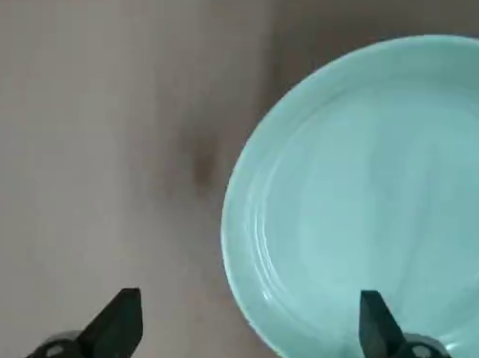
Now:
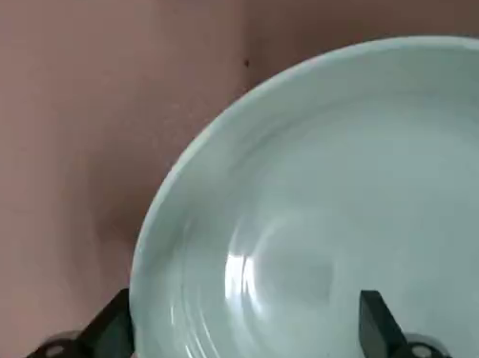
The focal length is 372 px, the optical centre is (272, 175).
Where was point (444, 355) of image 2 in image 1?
on the gripper
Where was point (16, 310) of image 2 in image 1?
[181, 226]
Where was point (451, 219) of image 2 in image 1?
out of view
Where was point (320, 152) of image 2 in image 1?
[430, 123]
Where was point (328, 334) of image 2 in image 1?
[417, 259]
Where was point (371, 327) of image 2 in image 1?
on the gripper
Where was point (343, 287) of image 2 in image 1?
[433, 224]
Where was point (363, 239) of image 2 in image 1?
[451, 189]
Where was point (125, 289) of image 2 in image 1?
on the gripper
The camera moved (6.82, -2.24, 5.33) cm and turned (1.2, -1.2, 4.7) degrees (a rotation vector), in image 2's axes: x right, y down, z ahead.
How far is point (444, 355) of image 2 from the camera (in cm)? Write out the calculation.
Same point in image 1: it moves with the camera, so can't triangulate
Depth ≈ 9.6 cm
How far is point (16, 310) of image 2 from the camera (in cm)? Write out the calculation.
Same point in image 1: (181, 226)
Lens distortion: small
Corrected for the turn = (181, 226) rotated by (-1.2, 1.2, -4.7) degrees = (194, 241)
Shift in x = 194 − 16 = 178 px
Pixels from centre = 194 − 272 = -78 px
Depth = (focal length × move right − pixels from centre × move ahead) ÷ shift = (372 × 6.82 − (-78) × 5.33) ÷ 178 = (2537.04 − (-415.74)) ÷ 178 = 2952.78 ÷ 178 = 16.6 cm
